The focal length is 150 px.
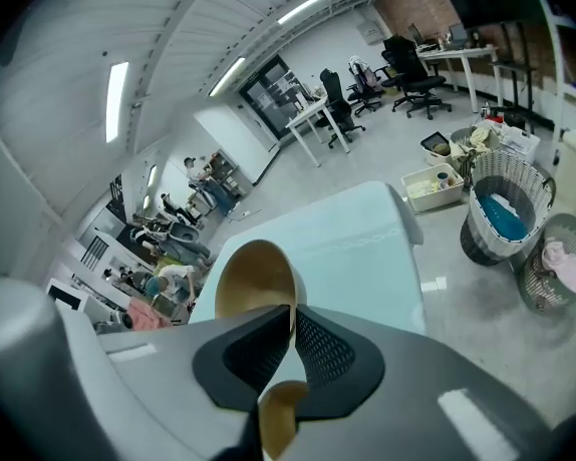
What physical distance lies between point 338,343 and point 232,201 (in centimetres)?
390.4

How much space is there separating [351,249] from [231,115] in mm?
4883

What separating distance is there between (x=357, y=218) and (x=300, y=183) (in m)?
2.027

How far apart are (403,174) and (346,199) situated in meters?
1.194

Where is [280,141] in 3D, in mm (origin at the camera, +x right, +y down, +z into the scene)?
(-292, -3147, 4942)

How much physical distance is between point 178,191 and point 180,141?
1849 millimetres

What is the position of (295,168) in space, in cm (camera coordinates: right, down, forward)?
(13.4, -115.8, 272.3)

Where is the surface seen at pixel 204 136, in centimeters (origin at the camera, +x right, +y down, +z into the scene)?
(-198.7, -219.4, 301.0)

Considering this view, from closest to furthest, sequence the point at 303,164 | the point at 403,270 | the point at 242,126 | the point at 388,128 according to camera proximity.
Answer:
1. the point at 403,270
2. the point at 388,128
3. the point at 303,164
4. the point at 242,126

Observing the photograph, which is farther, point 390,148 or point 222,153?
point 222,153

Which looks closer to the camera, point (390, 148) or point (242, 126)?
point (390, 148)

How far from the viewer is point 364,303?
0.576ft

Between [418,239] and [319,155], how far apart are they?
8.004 ft

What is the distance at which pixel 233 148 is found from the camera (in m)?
3.402

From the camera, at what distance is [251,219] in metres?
2.514

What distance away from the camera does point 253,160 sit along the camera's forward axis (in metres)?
3.841

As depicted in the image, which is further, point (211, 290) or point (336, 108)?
point (336, 108)

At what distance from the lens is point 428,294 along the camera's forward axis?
20.51 inches

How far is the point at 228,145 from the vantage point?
329.6cm

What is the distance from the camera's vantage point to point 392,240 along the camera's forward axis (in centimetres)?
19.9

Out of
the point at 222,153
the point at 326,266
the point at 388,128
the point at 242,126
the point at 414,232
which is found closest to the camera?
the point at 326,266

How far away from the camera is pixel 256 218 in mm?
2398

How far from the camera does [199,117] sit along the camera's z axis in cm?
276.8
